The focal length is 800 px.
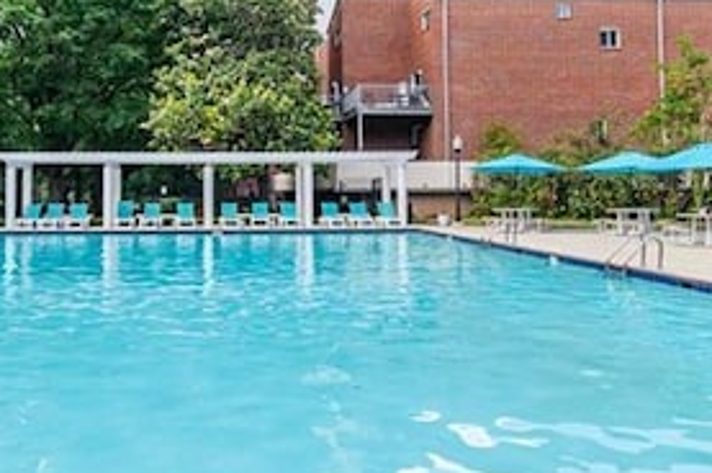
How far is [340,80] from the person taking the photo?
100 ft

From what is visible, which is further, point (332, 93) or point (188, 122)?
point (332, 93)

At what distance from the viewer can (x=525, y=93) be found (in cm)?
2775

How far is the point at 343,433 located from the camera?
16.1 feet

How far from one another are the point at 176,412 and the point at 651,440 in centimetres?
284

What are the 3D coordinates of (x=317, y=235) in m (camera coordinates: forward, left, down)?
(21.19, 1.09, -0.08)

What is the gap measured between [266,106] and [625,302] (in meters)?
14.6

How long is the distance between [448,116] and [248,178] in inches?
281

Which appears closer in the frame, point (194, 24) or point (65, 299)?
point (65, 299)

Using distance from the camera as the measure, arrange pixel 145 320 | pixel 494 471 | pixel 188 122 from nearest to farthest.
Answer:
pixel 494 471, pixel 145 320, pixel 188 122

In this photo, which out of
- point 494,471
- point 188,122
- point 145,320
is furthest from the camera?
point 188,122

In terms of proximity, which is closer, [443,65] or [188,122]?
[188,122]

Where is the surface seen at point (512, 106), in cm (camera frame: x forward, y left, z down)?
(2762, -516, -446)

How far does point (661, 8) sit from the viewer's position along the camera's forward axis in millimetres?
28061

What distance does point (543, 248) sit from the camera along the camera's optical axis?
15.9 m

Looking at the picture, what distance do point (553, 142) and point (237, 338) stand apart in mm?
20240

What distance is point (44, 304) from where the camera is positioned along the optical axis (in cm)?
947

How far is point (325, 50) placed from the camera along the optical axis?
35855 millimetres

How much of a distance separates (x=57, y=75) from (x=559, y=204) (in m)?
16.2

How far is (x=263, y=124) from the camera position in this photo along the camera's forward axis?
23.1 m

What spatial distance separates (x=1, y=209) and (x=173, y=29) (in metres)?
8.13

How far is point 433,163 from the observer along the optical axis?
91.0 feet

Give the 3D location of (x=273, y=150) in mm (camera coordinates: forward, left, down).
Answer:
(23508, 2504, -2589)
